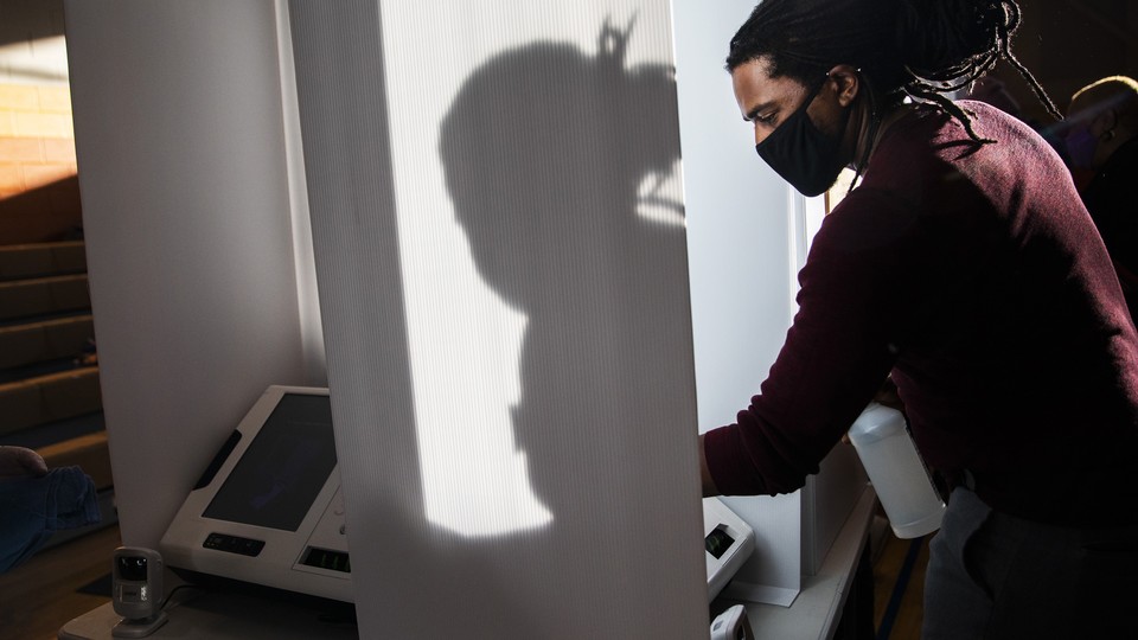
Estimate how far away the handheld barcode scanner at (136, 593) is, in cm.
139.6
